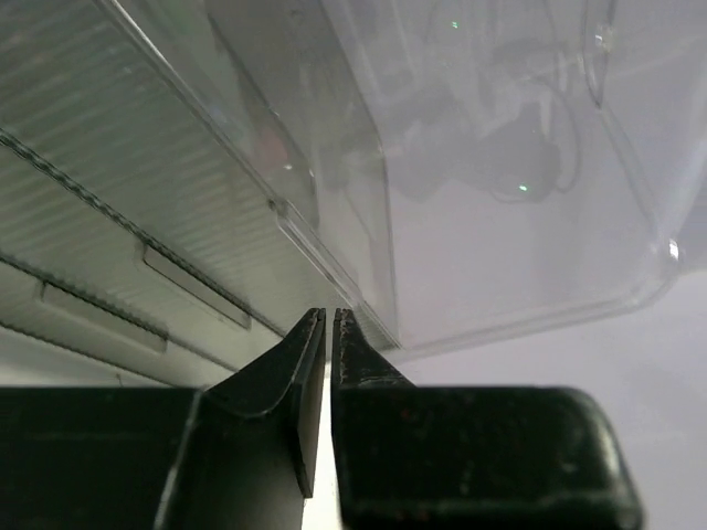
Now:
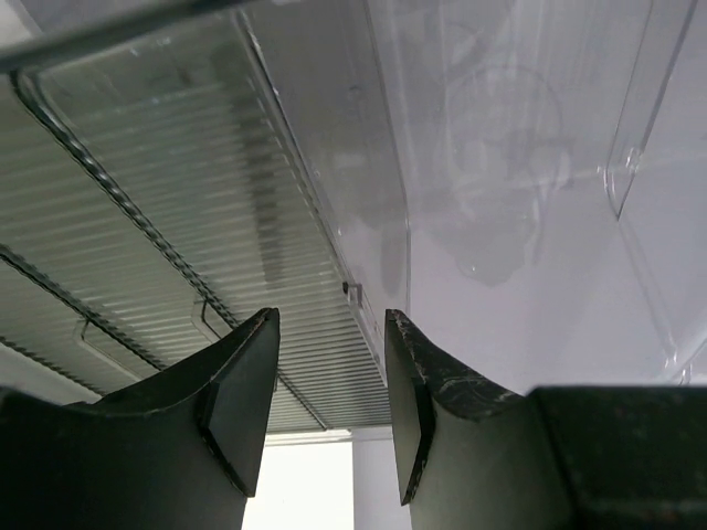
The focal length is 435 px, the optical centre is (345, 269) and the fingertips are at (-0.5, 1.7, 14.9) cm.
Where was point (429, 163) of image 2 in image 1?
[392, 80]
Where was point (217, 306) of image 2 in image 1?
[157, 247]
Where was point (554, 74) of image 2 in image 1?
out of view
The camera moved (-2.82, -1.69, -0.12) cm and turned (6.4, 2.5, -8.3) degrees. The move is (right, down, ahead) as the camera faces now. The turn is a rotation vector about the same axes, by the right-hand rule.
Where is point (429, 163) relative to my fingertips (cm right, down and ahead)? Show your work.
In image 1: (392, 80)
Lens distortion: small
Corrected for the turn = (392, 80) rotated by (-6.4, -2.5, 8.3) degrees = (394, 143)
Parallax in x = 394 − 429 = -35 px
Pixels from centre = 394 − 345 = 49 px
Depth = (focal length × move right − pixels from centre × move ahead) ÷ parallax = (435 × (-2.82) − 49 × (-0.12)) ÷ (-35) = (-1226.7 − (-5.88)) ÷ (-35) = -1220.82 ÷ (-35) = 34.9 cm
Right of the camera = (x − centre x) × depth ÷ focal length = (429 − 345) × 34.9 ÷ 435 = 6.7 cm
Down from the camera = (y − centre y) × depth ÷ focal length = (163 − 269) × 34.9 ÷ 435 = -8.5 cm
From the fingertips = (right, down, depth) − fingertips = (6.7, -8.5, 34.9) − (-0.5, 1.7, 14.9) = (7.2, -10.2, 20.0) cm
Between the fingers? no
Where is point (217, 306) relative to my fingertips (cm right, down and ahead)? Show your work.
In image 1: (157, 247)
Lens distortion: small
Corrected for the turn = (157, 247) rotated by (-6.4, -2.5, 8.3) degrees = (136, 267)
Parallax in x = 136 − 217 = -81 px
Pixels from centre = 136 − 345 = -209 px
Depth = (focal length × move right − pixels from centre × move ahead) ÷ parallax = (435 × (-2.82) − (-209) × (-0.12)) ÷ (-81) = (-1226.7 − 25.08) ÷ (-81) = -1251.78 ÷ (-81) = 15.5 cm
Right of the camera = (x − centre x) × depth ÷ focal length = (217 − 345) × 15.5 ÷ 435 = -4.6 cm
Down from the camera = (y − centre y) × depth ÷ focal length = (306 − 269) × 15.5 ÷ 435 = 1.3 cm
From the fingertips = (right, down, depth) − fingertips = (-4.6, 1.3, 15.5) − (-0.5, 1.7, 14.9) = (-4.1, -0.4, 0.6) cm
Between the fingers? maybe
